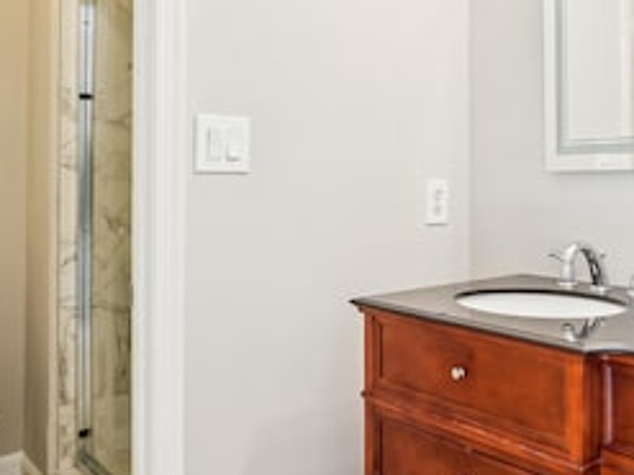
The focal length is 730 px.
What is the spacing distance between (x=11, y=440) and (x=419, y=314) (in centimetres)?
218

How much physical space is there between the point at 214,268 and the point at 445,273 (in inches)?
26.2

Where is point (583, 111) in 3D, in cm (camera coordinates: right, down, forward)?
(65, -31, 167)

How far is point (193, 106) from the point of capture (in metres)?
1.61

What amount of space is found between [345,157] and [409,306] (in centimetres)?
51

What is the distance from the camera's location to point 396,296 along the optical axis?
158 centimetres

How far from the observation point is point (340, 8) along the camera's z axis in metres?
1.78

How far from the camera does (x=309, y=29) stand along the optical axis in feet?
5.72

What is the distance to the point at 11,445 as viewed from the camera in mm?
3069

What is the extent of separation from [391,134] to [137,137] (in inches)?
24.4

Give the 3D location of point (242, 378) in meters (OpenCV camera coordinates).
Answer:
(-0.15, 0.31, 1.73)

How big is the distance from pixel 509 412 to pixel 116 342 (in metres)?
1.58

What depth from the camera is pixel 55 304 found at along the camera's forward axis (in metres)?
2.75

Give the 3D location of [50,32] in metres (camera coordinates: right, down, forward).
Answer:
(-0.88, -0.72, 2.74)

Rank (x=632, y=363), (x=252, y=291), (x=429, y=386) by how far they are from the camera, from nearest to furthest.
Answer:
(x=632, y=363) → (x=429, y=386) → (x=252, y=291)

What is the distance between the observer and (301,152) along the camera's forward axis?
5.78 feet

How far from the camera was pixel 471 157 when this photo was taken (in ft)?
6.65

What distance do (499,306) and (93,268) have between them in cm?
160

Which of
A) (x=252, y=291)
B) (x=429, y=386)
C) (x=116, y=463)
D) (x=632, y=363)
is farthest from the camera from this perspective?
(x=116, y=463)

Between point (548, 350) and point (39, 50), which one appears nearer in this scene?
point (548, 350)

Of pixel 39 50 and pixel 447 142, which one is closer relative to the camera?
pixel 447 142

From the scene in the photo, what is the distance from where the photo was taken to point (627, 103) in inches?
61.6
